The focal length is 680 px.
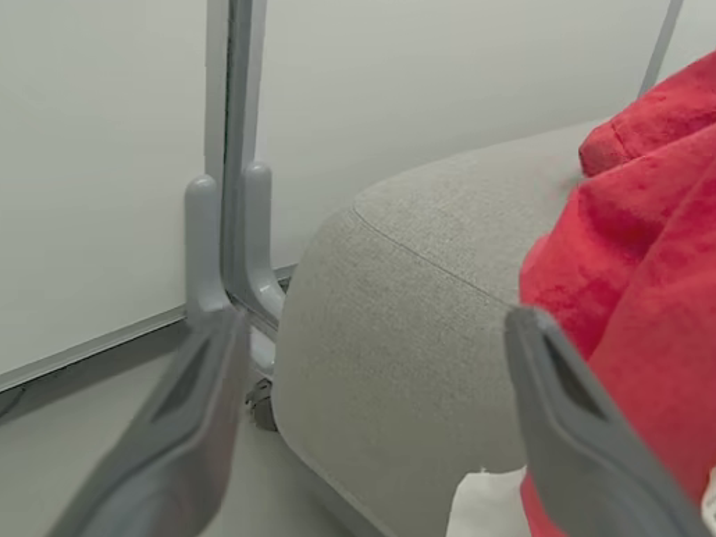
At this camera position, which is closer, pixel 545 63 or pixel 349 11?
pixel 349 11

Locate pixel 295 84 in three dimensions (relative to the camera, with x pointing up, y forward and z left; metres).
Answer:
(0.215, 0.802, 0.071)

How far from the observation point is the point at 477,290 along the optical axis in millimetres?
441

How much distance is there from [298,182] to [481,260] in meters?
0.466

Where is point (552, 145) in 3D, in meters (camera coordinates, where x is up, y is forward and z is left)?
(0.120, 0.654, -0.191)

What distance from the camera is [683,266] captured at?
0.180 meters

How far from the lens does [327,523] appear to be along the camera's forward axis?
0.676 m

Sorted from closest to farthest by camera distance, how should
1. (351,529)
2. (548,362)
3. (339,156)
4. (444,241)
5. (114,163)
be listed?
(548,362) → (444,241) → (351,529) → (114,163) → (339,156)

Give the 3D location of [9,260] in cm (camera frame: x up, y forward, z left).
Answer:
(0.7, 64.4, 32.0)

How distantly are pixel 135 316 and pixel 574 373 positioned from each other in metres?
0.751

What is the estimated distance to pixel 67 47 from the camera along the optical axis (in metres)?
0.597

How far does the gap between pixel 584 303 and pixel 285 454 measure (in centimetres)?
59.3

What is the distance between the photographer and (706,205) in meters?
0.182

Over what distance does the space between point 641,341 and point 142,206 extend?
624mm

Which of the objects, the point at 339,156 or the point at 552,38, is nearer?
the point at 339,156

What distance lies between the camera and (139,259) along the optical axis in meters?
0.752

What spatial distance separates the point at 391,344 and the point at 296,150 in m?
0.439

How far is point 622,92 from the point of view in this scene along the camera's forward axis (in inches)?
55.14

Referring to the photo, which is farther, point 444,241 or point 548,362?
point 444,241

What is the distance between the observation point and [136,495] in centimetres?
7.3

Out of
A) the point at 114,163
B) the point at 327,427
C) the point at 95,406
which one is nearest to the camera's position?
the point at 327,427

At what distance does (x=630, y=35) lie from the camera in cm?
130.8

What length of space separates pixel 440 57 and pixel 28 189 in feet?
1.883
